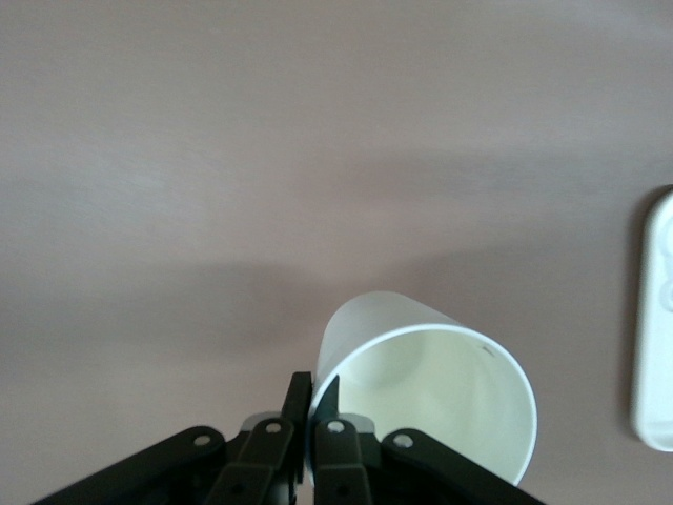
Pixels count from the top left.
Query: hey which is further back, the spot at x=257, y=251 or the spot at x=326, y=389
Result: spot at x=257, y=251
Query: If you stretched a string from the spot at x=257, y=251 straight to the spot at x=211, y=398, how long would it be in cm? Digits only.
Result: 12.1
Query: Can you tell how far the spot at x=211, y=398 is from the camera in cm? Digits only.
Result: 31.4
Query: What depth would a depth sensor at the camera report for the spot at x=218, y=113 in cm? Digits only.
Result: 27.9
